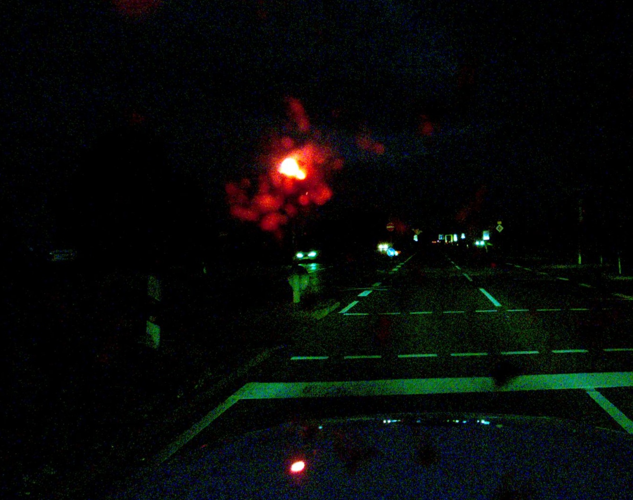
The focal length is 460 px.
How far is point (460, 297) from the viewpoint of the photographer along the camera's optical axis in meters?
11.9

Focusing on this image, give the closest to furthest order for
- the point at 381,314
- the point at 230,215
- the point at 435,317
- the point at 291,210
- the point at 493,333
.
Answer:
the point at 493,333 < the point at 435,317 < the point at 381,314 < the point at 291,210 < the point at 230,215

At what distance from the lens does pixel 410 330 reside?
7.75 m

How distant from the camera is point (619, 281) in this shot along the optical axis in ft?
47.1

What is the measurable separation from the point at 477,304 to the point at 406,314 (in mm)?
2152

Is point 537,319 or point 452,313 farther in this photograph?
point 452,313

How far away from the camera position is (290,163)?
10924mm

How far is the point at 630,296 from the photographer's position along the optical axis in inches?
415

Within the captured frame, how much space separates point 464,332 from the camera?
730cm

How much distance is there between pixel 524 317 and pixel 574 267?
17.0 metres

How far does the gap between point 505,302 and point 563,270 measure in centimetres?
1265

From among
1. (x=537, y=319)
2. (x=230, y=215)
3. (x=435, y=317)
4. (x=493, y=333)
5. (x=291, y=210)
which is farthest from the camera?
(x=230, y=215)

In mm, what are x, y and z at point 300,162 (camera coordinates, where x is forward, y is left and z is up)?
(11111, 348, 2044)

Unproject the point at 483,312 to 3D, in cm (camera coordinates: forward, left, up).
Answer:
(911, -343, -130)

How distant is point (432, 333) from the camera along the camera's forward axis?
7401 mm

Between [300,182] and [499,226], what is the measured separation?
36.4m

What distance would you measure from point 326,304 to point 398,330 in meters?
3.23

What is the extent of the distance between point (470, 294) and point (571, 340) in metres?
6.26

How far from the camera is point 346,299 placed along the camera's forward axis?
1277 cm

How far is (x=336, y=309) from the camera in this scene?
10701 millimetres

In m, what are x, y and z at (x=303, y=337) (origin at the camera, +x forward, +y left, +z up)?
(7.72, 0.19, -1.41)

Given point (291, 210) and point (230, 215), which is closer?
point (291, 210)

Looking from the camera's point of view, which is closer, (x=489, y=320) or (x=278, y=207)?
(x=489, y=320)
